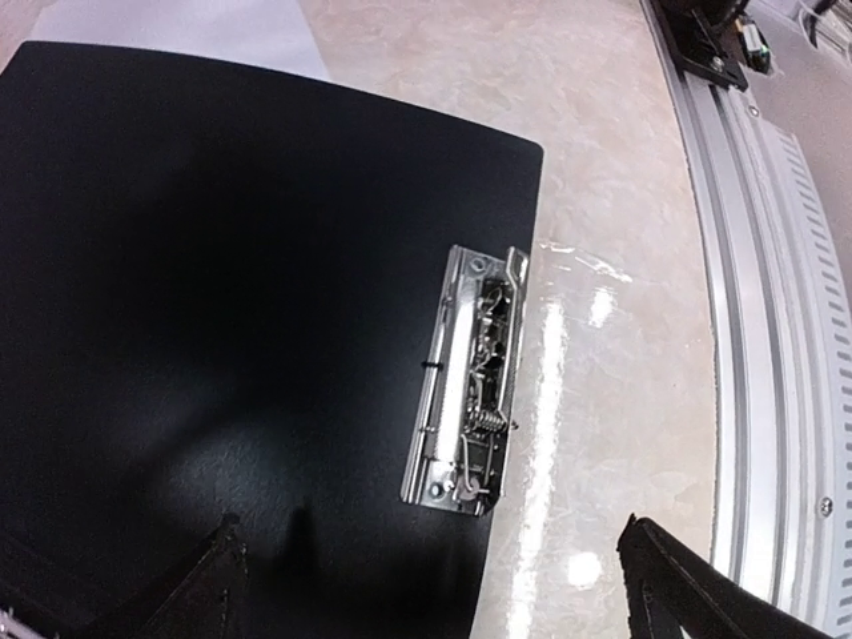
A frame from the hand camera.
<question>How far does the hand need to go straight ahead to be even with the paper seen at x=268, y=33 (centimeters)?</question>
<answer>~22.8 centimeters.</answer>
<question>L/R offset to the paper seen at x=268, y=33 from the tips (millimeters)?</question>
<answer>Left: 97 millimeters.</answer>
